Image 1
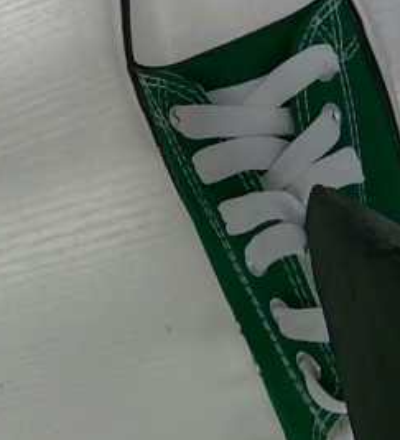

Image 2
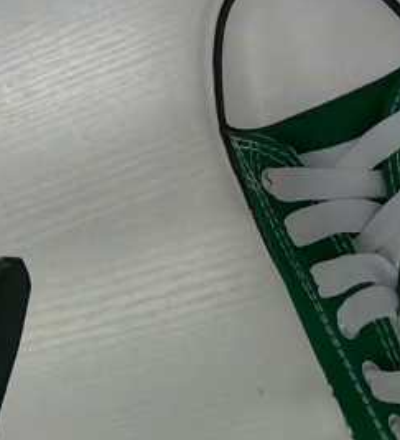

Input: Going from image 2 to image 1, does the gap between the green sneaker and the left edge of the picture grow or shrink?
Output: shrink
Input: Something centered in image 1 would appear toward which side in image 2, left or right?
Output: right
